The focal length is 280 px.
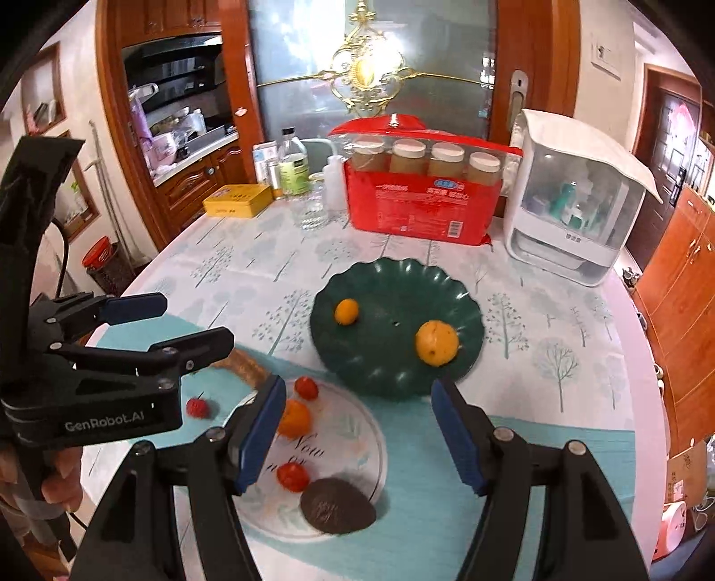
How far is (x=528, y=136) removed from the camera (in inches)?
12.92

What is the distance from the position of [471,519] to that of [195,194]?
1.81 m

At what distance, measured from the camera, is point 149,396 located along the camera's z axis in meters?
0.07

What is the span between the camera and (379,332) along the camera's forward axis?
0.38m

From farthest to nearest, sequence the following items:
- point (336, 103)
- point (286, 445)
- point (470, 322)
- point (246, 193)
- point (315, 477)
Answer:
point (246, 193) > point (336, 103) > point (470, 322) > point (286, 445) > point (315, 477)

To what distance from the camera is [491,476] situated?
0.206 ft

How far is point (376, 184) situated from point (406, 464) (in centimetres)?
43.0

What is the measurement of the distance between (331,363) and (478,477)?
27.4 cm

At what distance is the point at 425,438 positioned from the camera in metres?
0.28

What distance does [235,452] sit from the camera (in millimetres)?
70

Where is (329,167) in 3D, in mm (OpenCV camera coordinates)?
(-66, -311, 550)

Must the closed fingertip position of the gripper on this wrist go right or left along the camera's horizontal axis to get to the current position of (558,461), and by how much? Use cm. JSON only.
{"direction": "right", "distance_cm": 6.7}

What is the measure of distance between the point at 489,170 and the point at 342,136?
0.850ft

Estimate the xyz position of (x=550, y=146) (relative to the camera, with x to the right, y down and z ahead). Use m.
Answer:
(0.293, -0.246, 0.286)

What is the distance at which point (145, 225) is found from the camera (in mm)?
1049

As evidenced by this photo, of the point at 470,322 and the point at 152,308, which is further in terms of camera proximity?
the point at 470,322

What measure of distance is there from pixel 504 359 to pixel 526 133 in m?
0.40

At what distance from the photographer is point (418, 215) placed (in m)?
0.48

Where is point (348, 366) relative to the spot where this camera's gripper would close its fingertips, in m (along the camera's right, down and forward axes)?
(-0.013, 0.037, 0.204)

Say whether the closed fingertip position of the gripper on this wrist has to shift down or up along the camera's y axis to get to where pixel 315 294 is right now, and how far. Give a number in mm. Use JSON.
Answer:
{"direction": "up", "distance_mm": 58}

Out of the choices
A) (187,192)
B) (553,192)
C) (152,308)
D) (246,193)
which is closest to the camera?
(152,308)

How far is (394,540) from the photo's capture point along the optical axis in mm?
204

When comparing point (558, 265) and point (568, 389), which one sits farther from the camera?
point (558, 265)

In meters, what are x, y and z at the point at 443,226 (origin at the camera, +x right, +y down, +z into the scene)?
(0.163, -0.155, 0.489)

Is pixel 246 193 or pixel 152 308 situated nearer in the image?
pixel 152 308

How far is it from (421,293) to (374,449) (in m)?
0.24

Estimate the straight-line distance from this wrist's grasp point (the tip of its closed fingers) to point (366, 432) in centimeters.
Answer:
19.4
